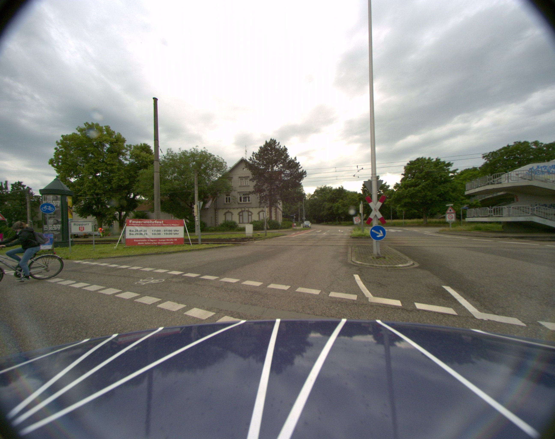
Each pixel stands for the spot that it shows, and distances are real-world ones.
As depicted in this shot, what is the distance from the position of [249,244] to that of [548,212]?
2616 cm

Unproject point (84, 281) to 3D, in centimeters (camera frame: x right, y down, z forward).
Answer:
(-586, 180, 587)

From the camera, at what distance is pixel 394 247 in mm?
12339

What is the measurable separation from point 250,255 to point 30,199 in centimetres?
6418

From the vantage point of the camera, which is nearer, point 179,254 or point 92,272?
point 92,272

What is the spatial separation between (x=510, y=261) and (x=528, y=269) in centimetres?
129

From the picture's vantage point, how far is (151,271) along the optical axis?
6836 mm

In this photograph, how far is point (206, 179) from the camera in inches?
1403

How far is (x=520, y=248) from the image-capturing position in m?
10.7

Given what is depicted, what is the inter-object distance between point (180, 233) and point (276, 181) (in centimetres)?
2597

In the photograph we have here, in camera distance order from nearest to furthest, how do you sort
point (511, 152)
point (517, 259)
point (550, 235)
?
point (517, 259) → point (550, 235) → point (511, 152)

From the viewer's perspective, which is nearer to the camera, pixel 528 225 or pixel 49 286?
pixel 49 286

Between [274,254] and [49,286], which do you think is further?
[274,254]

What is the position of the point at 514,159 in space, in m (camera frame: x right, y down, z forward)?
(46.04, -12.15, 38.09)

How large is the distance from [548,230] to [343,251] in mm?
20875

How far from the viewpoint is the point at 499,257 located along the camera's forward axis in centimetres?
807

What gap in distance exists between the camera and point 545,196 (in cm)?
1693

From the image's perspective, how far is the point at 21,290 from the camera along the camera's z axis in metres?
5.18

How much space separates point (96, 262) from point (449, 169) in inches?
2079

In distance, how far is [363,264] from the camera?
7.23 metres

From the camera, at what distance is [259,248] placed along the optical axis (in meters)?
12.7

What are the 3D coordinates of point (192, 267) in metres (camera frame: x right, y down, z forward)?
(-3.21, 1.71, 7.28)

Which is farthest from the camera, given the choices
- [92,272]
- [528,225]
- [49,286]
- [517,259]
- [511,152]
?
[511,152]
